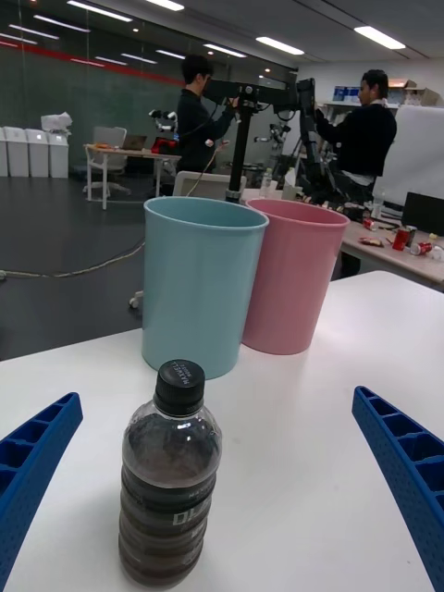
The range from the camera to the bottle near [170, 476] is 0.22 metres.
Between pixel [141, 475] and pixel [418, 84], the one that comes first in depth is pixel [141, 475].
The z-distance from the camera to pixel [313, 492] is 0.36 metres.
